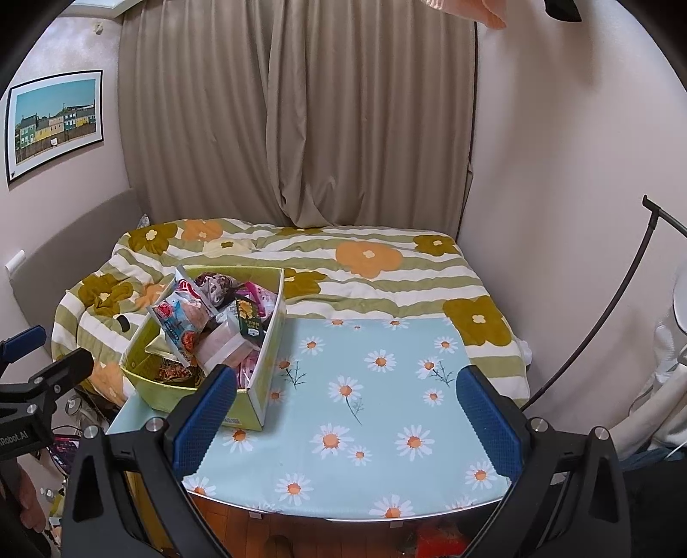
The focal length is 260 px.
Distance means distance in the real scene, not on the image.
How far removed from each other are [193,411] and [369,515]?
342 mm

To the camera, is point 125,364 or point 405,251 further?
point 405,251

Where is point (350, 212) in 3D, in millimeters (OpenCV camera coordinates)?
(44, -473, 1510)

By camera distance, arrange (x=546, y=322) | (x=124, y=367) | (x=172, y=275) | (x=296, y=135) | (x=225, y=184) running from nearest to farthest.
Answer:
(x=124, y=367), (x=546, y=322), (x=172, y=275), (x=296, y=135), (x=225, y=184)

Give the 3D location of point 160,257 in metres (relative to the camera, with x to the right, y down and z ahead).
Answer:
(-0.912, -0.175, 1.081)

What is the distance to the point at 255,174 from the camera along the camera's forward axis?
1329 millimetres

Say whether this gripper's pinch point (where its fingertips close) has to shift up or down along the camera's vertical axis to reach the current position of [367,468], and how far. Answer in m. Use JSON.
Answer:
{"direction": "down", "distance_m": 0.228}

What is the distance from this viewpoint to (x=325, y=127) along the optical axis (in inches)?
47.53

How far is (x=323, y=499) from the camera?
11.56 inches

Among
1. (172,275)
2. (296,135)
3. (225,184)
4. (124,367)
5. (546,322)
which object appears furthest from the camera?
(225,184)

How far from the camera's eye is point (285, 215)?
1.429 meters

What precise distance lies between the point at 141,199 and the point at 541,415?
2388 mm

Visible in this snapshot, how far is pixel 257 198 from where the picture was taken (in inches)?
55.35

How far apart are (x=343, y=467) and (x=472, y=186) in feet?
4.953

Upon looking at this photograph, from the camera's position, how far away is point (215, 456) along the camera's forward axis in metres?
0.331

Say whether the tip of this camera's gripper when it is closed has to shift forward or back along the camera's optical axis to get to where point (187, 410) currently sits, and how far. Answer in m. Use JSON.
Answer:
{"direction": "back", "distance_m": 0.053}

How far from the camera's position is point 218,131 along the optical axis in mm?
1140

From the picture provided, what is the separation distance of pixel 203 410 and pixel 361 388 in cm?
40.2

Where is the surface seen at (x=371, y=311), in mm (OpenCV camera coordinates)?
(97, 64, 906)

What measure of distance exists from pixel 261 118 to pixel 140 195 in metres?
0.953

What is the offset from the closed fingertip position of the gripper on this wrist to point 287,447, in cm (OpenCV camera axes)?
(-8.9, 20.9, 23.1)

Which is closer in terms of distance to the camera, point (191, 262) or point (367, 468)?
point (367, 468)

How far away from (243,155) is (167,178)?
21.40 inches

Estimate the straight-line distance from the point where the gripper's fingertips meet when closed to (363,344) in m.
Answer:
0.419

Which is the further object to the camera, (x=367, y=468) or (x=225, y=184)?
(x=225, y=184)

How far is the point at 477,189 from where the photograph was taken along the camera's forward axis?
4.137 feet

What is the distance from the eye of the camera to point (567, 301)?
636 millimetres
